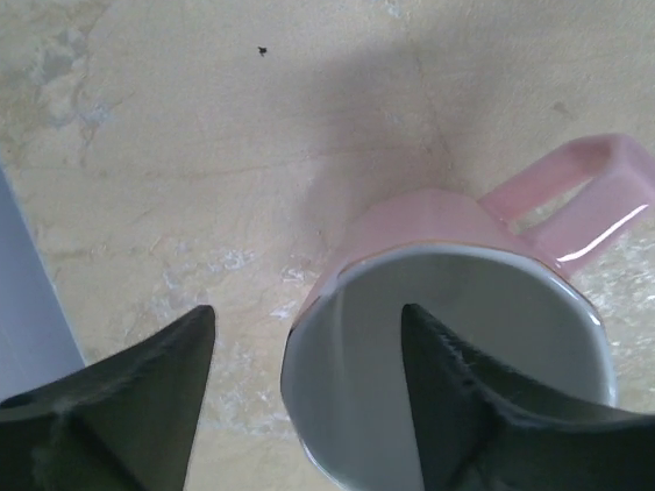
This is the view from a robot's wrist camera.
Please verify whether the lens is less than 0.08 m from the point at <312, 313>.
nope
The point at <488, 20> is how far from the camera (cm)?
19 cm
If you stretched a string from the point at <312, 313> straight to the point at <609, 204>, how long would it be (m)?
0.08 m
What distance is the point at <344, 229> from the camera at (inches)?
9 in
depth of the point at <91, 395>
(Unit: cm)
8 cm
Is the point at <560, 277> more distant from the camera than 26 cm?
nope
